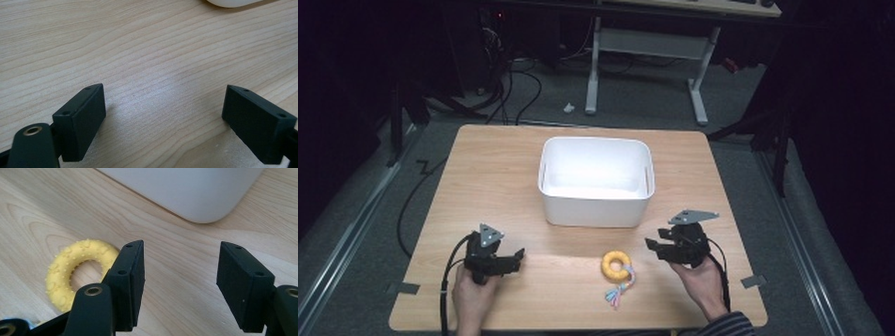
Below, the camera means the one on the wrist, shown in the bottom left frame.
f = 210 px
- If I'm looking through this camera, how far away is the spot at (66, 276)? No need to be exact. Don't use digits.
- one hundred ninety-four millimetres
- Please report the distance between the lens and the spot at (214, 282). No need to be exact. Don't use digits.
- one hundred seventy-nine millimetres
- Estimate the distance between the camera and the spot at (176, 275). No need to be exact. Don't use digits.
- one hundred eighty-seven millimetres
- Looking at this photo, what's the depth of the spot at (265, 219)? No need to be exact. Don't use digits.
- one hundred ninety-six millimetres
